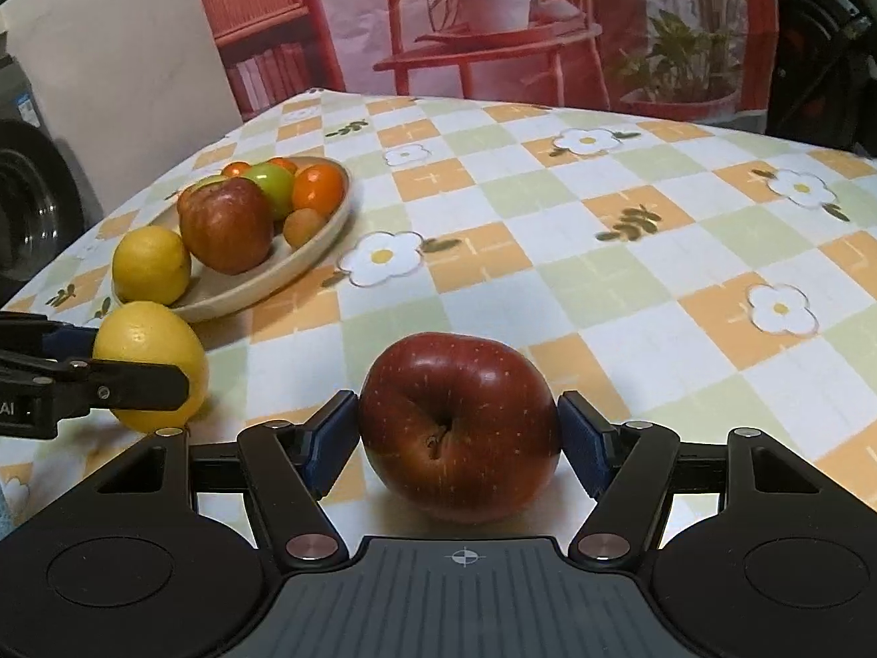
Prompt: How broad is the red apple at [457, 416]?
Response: 54 mm.

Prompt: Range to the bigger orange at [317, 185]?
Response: 329 mm.

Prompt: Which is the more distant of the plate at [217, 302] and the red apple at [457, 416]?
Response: The plate.

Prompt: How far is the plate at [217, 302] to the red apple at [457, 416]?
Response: 195 mm.

